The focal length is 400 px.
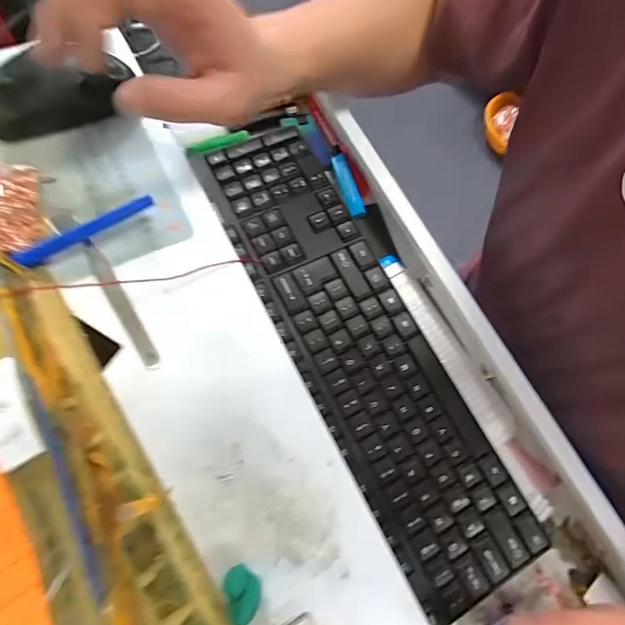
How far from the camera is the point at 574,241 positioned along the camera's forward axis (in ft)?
0.880

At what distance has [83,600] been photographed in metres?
0.163

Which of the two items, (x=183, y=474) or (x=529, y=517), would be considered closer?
(x=183, y=474)

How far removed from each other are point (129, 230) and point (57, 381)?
0.120m

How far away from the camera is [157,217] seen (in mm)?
293

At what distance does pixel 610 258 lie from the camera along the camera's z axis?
0.818ft

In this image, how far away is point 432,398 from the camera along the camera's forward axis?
0.318 metres

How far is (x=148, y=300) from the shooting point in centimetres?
27.1

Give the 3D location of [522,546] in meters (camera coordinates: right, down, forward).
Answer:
(0.154, 0.171, 0.286)

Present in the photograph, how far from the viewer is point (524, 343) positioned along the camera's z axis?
1.147ft

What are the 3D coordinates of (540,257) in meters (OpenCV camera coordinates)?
(0.173, -0.042, 0.301)

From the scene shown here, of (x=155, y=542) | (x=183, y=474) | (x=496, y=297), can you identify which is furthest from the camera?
(x=496, y=297)

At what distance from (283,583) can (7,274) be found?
0.732 feet

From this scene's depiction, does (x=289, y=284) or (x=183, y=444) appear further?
(x=289, y=284)

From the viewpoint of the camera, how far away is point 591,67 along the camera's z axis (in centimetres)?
23.2

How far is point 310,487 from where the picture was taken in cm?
24.4

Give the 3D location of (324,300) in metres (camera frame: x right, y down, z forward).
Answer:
(0.011, -0.010, 0.336)

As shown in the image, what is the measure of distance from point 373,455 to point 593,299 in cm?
18.9

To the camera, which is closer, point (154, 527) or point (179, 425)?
point (154, 527)

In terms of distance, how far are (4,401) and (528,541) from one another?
345mm

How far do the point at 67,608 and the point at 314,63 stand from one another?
1.146 ft

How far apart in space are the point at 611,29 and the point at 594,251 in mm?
124

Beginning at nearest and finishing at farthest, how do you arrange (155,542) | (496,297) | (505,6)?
(155,542) → (505,6) → (496,297)
